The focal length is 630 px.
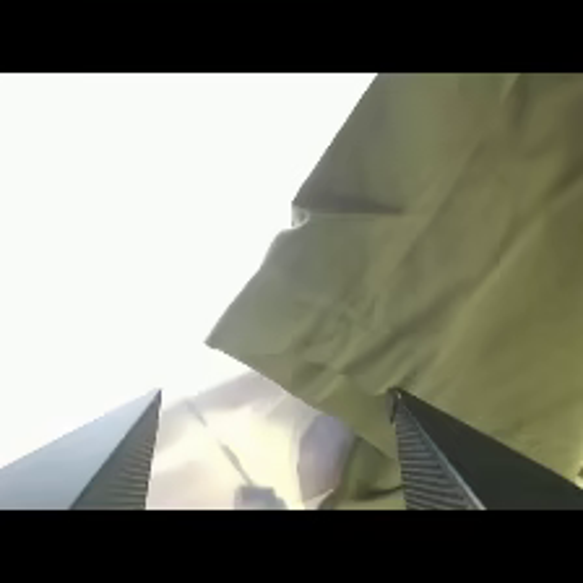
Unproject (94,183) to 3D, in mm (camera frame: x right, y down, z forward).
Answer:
(-41, -27, 144)

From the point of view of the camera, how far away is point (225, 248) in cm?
17.3

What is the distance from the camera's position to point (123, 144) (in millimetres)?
144

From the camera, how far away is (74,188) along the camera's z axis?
0.467 feet

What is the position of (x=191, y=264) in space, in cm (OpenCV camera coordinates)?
(-2.2, -1.0, 16.9)

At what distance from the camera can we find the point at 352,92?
17.2 cm

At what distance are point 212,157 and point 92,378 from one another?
6.8 cm

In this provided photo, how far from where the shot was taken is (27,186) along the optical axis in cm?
13.7

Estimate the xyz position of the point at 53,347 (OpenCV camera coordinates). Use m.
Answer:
(-0.055, 0.011, 0.156)

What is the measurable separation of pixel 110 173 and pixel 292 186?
5.3 centimetres

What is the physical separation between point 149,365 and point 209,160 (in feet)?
0.200

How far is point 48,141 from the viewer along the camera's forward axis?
0.442 feet

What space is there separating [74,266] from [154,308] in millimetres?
27

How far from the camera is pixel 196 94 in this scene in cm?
14.7

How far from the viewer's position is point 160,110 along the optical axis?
0.474 feet

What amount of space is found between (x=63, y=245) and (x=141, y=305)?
0.093 ft

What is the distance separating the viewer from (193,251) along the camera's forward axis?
0.168 metres
